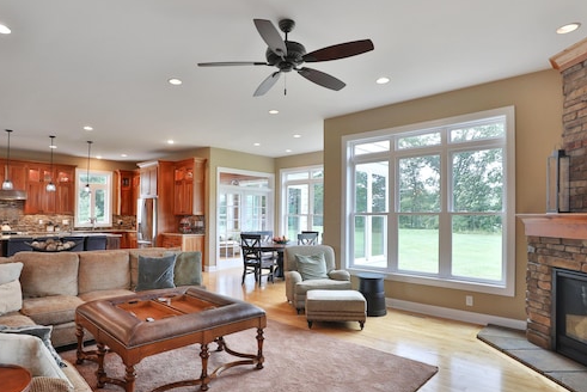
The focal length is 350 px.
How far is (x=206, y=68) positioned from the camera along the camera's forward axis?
3.92 metres

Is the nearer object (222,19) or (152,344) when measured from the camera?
(152,344)

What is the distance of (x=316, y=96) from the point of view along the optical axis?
4.91 m

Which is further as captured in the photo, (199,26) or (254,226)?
(254,226)

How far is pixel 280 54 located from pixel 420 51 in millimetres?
1634

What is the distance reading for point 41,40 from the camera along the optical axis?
3.15 meters

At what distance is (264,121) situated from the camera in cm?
616

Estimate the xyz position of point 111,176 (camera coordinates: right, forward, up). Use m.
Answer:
(-5.44, 10.05, 0.58)

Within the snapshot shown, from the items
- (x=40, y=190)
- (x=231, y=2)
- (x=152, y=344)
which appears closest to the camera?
(x=152, y=344)

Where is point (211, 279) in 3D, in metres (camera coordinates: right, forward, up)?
(-1.76, 7.17, -1.76)

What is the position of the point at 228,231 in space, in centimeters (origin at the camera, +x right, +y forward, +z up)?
(-171, 895, -93)

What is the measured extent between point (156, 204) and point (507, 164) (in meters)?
7.43

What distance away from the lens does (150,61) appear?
369 centimetres

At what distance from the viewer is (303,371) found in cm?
301

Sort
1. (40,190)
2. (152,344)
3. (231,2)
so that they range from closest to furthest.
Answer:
(152,344), (231,2), (40,190)

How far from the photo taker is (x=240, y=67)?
153 inches

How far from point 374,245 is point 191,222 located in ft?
16.4

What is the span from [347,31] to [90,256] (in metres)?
3.74

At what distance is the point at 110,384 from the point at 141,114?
426 centimetres

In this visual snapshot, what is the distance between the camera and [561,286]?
3608 mm

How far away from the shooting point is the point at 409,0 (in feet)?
9.20

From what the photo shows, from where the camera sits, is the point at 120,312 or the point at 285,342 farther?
the point at 285,342

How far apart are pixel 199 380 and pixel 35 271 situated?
7.53 ft
